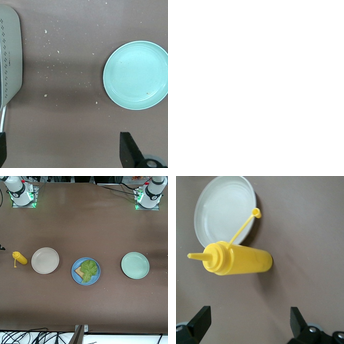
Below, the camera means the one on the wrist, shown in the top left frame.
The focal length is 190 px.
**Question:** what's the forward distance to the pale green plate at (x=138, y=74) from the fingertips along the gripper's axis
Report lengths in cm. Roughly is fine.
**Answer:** 39

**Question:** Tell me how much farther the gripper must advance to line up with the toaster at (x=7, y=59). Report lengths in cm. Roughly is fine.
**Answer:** 25

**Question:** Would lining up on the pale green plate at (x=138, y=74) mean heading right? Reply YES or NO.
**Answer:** YES

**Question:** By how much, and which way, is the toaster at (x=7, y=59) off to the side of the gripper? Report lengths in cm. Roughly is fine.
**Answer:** left 14

